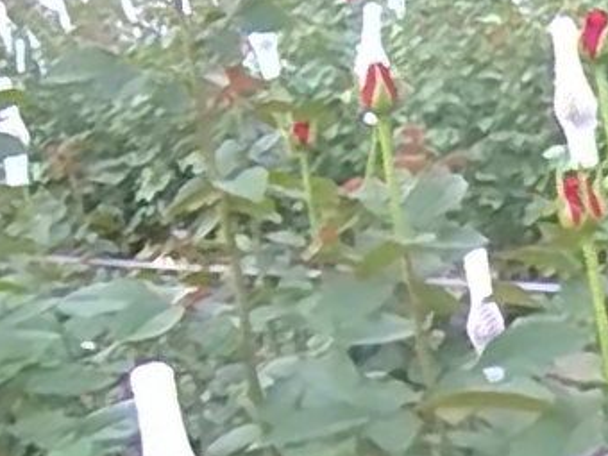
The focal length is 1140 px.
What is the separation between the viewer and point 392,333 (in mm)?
668

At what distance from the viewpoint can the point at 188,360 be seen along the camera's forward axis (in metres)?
0.669

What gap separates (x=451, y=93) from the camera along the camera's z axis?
268.4 centimetres

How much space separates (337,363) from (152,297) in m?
0.113

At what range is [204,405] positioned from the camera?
691 millimetres

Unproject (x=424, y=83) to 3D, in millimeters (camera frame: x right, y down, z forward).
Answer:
(284, -341, 2650)

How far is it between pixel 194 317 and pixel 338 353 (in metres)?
0.087

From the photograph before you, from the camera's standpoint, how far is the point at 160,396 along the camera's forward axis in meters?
0.371

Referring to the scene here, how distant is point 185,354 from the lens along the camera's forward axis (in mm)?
667

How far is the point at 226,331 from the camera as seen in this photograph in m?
0.675

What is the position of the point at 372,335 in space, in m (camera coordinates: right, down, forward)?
(0.041, 0.063, 0.670)

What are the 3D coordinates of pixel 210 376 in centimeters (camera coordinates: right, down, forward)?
(-5.5, 8.7, 68.0)

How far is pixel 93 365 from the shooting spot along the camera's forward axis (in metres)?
0.641

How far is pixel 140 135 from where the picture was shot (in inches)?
114.90
